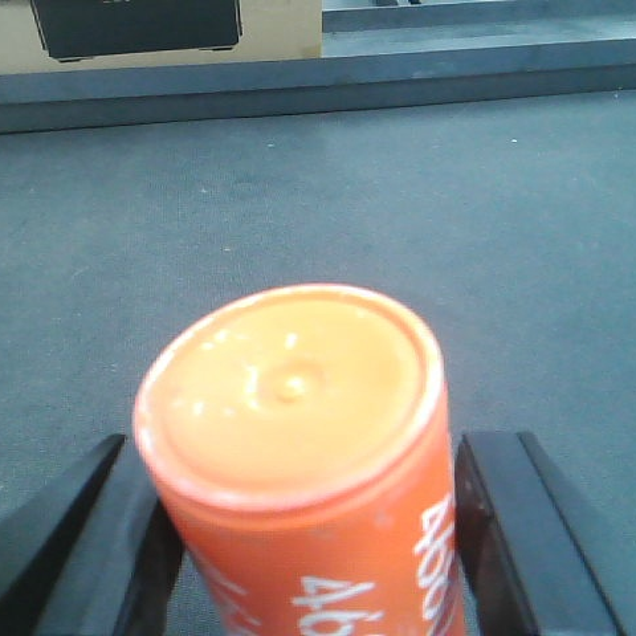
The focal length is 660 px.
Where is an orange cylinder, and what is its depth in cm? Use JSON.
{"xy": [292, 398], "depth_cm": 10.2}
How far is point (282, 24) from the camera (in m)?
0.860
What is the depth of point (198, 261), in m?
0.672
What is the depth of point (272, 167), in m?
0.810
